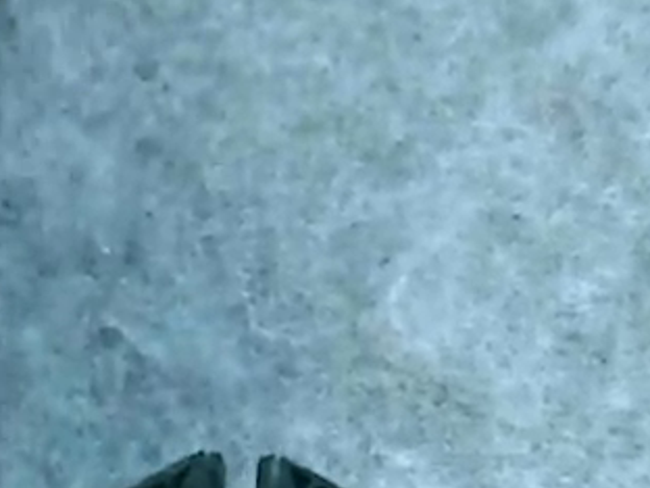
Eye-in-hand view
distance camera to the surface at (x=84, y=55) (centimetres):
13.3
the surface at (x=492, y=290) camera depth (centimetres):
13.7
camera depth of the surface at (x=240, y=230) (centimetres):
13.3
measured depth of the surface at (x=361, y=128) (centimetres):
13.7
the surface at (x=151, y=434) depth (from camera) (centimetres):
12.9
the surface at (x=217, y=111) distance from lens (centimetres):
13.4
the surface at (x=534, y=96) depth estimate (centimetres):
14.0
